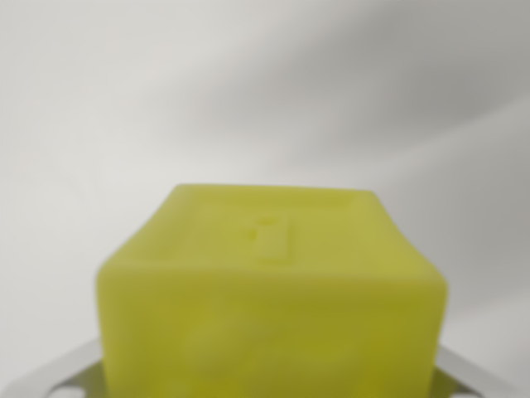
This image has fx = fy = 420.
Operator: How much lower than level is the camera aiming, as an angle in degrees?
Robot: 73
